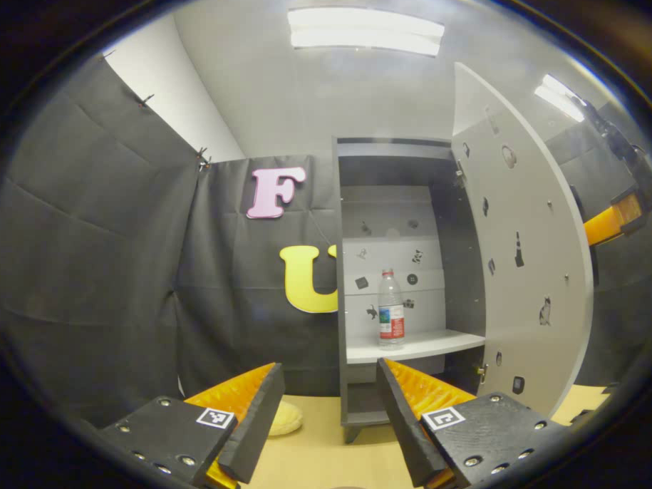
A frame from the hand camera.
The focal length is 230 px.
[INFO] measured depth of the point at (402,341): 50.1 cm
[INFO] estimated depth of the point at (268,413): 9.4 cm
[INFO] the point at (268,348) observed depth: 82.5 cm
